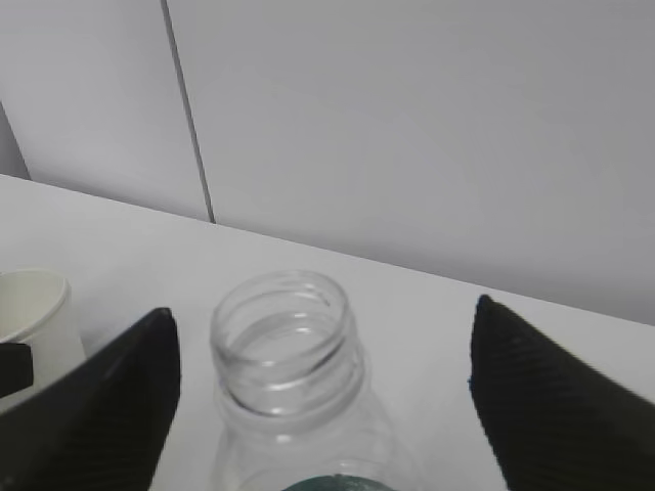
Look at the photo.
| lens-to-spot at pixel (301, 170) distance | 17.7in |
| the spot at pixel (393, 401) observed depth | 11.6in |
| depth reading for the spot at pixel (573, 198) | 13.3in |
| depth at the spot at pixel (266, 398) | 12.0in |
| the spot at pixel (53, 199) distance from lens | 24.3in |
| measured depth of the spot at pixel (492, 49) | 12.6in |
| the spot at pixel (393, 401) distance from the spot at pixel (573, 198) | 7.1in |
